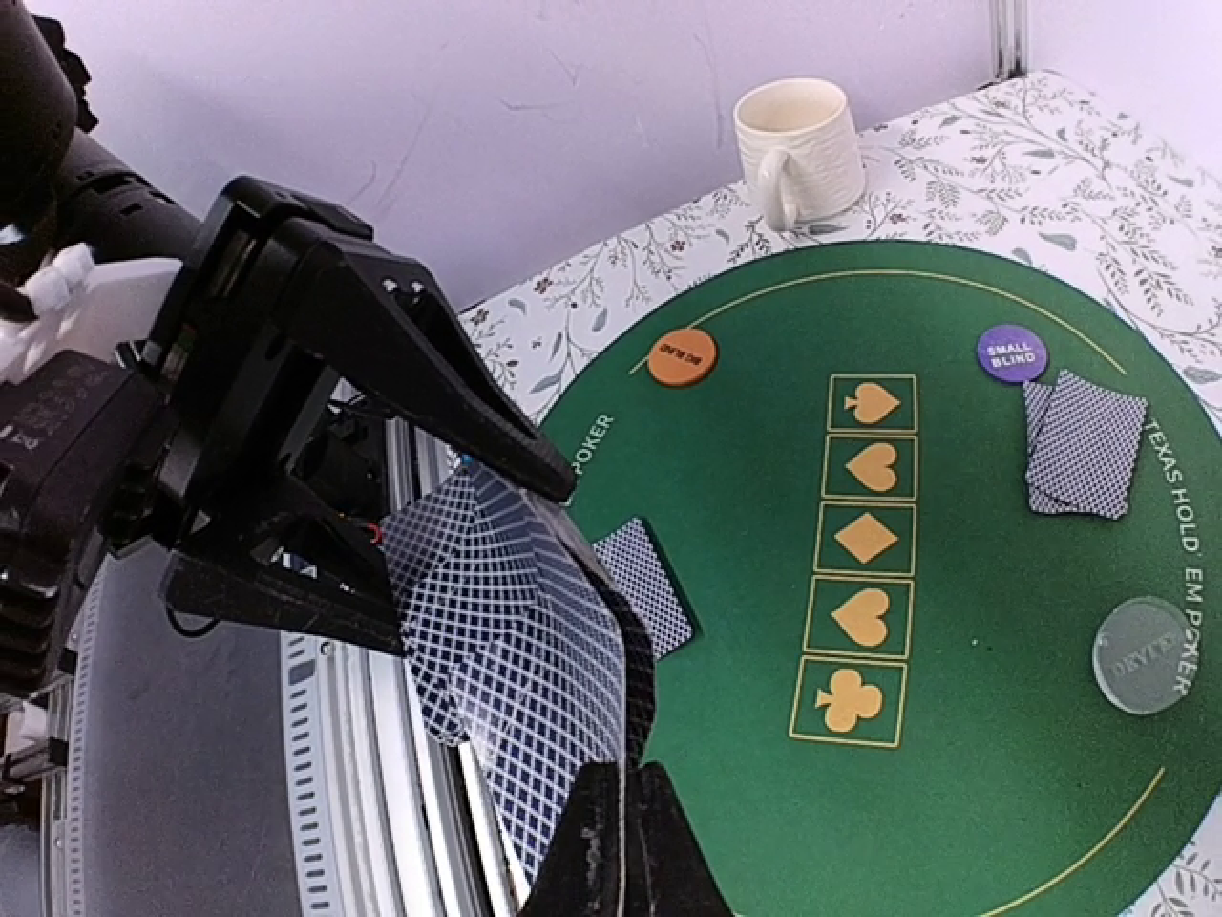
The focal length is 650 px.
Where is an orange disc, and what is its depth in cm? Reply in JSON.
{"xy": [682, 356], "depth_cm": 44.9}
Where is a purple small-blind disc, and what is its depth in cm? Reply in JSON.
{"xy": [1011, 352], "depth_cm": 35.6}
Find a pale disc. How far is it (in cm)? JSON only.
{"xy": [1146, 654], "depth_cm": 23.8}
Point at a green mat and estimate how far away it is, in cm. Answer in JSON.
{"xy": [993, 765], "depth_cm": 25.2}
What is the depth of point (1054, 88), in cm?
47.8
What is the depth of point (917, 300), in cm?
40.7
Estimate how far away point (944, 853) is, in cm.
23.9
